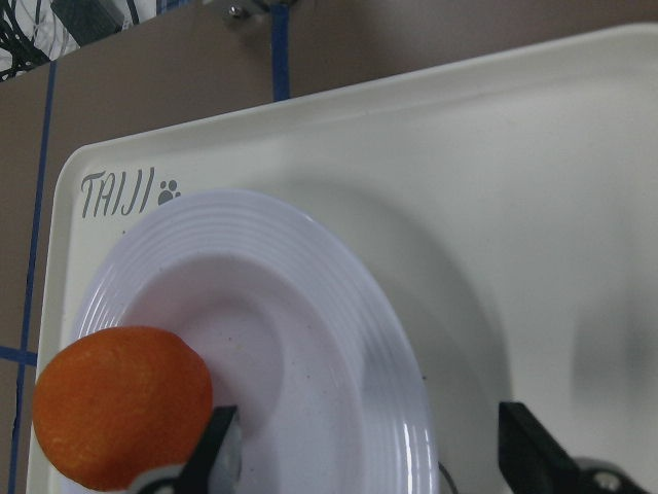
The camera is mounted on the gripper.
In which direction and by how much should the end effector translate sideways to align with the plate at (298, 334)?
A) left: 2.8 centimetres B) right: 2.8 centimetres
A) left: 2.8 centimetres
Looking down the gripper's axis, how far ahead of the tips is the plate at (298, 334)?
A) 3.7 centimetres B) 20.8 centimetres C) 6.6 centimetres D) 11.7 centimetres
C) 6.6 centimetres
